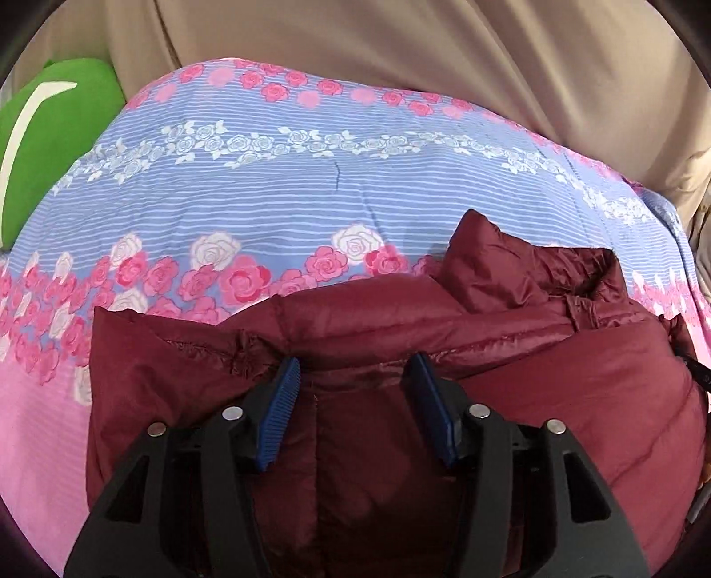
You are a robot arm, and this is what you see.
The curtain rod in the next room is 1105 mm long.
How far does the camera sit from the point at [184, 157], in inches? Answer: Approx. 8.8 in.
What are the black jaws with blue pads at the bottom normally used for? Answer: gripping and picking up objects
What distance is there between the floral pink-and-blue bedsheet at pixel [267, 191] and the point at [528, 145], in inches? Answer: Approx. 13.2 in.
Camera distance of the floral pink-and-blue bedsheet at pixel [267, 191], in inches? Answer: Approx. 9.1 in.
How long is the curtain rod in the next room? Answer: 1105 mm
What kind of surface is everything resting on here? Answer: a bed with a floral sheet
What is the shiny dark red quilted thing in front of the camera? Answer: It is a padded puffer-style jacket.
What is the distance between the camera and the point at [349, 178], in inches? Answer: Approx. 9.9 in.
